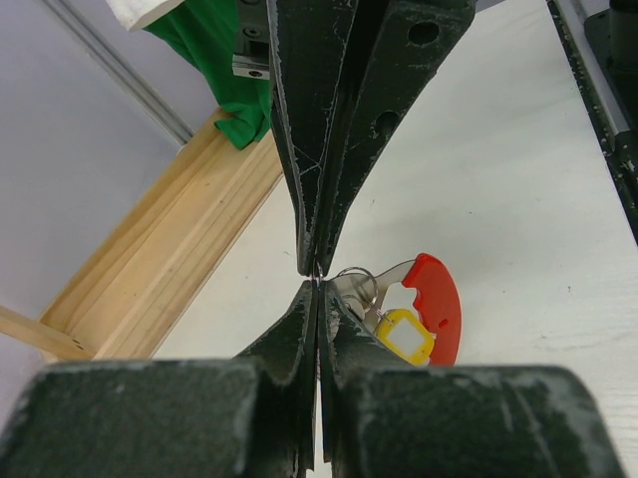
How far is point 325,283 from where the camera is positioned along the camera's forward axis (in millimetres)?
140

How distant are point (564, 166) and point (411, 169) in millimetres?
145

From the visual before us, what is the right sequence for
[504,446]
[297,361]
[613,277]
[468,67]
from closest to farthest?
1. [504,446]
2. [297,361]
3. [613,277]
4. [468,67]

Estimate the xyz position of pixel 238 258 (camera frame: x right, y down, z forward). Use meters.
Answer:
(-0.107, 0.025, 0.484)

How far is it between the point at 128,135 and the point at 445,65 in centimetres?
60.9

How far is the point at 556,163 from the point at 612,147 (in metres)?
0.040

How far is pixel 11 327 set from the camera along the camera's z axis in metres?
0.432

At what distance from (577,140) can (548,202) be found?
7.0cm

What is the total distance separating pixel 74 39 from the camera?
70.5 centimetres

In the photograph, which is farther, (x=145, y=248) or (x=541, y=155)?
(x=145, y=248)

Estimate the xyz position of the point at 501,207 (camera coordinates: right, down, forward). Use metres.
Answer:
(0.151, -0.026, 0.331)

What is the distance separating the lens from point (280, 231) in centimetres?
47.2

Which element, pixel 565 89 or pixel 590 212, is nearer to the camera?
pixel 590 212

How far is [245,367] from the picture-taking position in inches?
1.34

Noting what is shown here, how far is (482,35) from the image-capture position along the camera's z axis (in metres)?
0.504

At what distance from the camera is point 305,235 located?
154 mm

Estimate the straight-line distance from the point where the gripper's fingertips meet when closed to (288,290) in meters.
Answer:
0.260

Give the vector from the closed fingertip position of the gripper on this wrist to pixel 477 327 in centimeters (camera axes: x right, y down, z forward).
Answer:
(11.2, 4.5, 13.1)

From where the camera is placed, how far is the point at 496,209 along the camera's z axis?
13.05 inches

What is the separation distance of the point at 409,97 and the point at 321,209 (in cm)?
5.2

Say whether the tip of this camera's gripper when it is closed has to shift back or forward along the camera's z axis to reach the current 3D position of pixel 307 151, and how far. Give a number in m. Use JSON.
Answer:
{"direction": "back", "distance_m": 0.020}

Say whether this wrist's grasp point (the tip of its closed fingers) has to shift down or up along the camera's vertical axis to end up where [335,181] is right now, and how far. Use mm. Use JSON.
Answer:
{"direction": "up", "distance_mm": 39}

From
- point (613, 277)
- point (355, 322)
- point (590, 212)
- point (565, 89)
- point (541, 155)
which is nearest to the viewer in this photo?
point (355, 322)

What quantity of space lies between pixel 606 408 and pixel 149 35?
0.847 metres

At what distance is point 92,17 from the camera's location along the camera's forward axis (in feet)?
2.301

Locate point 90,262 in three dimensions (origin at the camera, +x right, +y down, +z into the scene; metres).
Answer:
(-0.364, 0.038, 0.597)

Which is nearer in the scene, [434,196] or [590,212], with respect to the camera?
[590,212]
